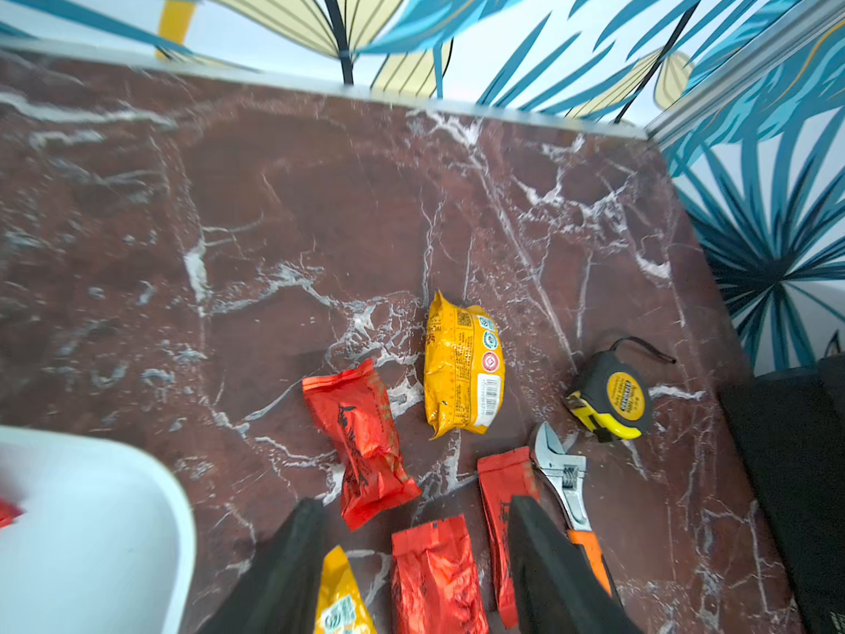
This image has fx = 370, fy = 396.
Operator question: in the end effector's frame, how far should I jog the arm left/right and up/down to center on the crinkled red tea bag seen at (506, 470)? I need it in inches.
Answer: 2.9 in to the right, 6.2 in down
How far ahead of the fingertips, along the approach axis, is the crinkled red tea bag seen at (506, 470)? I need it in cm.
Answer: 14.5 cm
